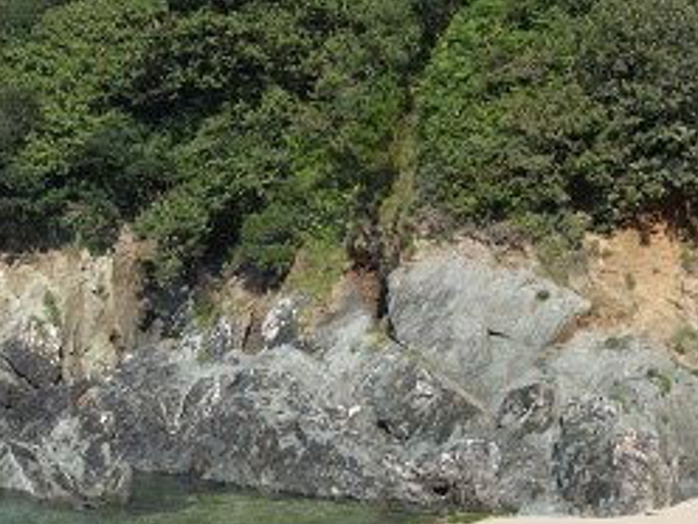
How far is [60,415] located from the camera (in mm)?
34196

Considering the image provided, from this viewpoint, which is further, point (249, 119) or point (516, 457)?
point (249, 119)

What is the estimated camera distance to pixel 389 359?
3211cm

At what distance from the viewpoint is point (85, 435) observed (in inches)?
1299

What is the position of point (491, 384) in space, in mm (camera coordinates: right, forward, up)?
(2818, 31051, -2434)

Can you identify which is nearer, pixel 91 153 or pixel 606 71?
pixel 606 71

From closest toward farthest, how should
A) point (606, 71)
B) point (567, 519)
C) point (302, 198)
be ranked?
point (567, 519)
point (606, 71)
point (302, 198)

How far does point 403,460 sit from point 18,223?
63.6ft

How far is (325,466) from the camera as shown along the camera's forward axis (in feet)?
102

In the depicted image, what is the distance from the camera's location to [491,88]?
1390 inches

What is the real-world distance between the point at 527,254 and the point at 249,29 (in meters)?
13.6

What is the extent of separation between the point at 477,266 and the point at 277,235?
741cm

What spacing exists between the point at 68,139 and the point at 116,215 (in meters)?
2.66

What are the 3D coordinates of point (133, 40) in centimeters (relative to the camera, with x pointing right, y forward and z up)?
(-611, 4447, 625)

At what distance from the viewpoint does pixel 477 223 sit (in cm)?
3349

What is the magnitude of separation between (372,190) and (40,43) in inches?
672

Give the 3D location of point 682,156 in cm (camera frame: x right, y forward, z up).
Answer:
(672, 3191, 212)

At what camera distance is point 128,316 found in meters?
43.0

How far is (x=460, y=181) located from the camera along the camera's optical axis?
3374 cm

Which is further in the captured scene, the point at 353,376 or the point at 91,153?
the point at 91,153

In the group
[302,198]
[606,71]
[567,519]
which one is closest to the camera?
[567,519]

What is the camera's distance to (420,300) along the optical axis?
32937 mm

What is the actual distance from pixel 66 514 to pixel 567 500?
964 centimetres
